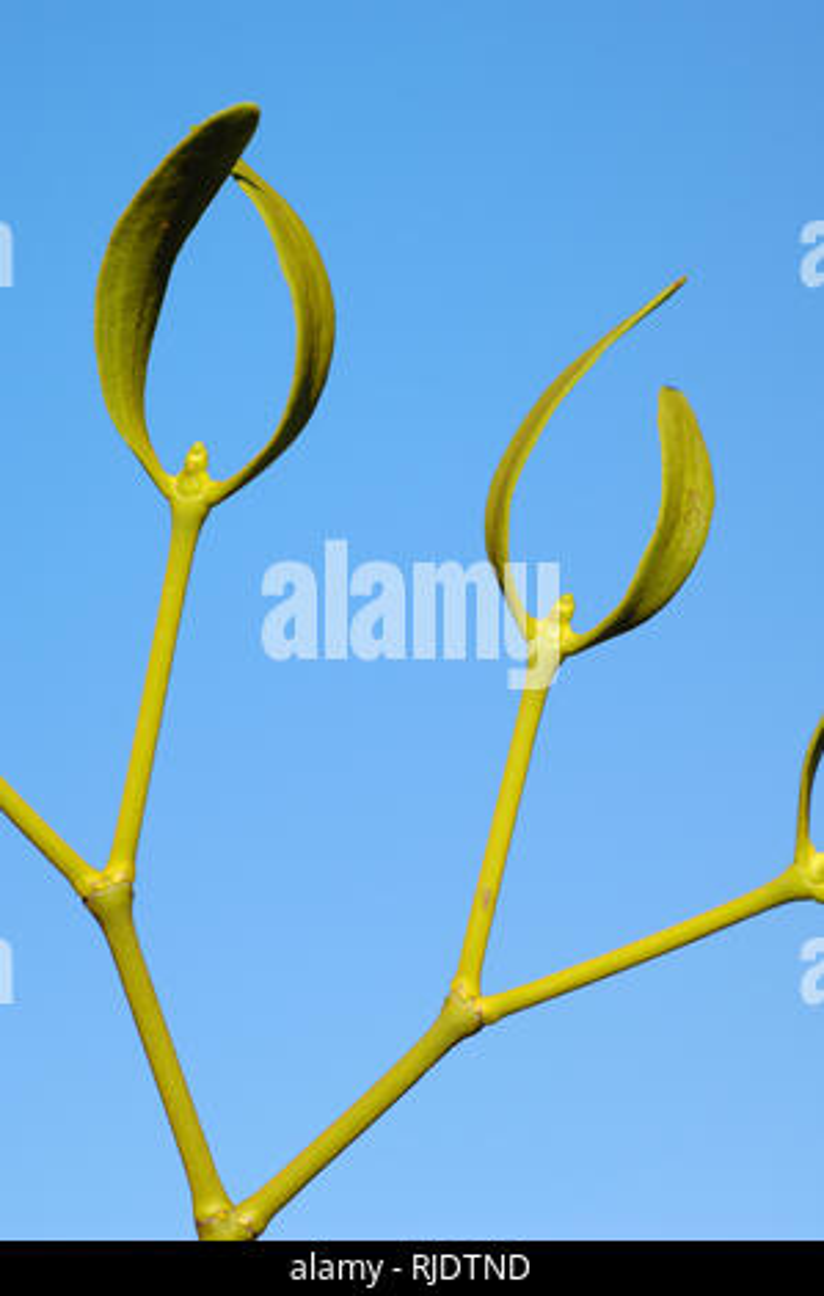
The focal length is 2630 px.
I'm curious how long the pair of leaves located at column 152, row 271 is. 1.6 inches
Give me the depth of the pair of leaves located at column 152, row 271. 11.2 inches
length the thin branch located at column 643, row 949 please 1.4 inches
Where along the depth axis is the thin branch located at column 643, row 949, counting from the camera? 11.0 inches
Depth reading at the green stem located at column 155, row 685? 11.1 inches
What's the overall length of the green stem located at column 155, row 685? 1.6 inches
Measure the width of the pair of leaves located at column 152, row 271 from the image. 1.0 inches
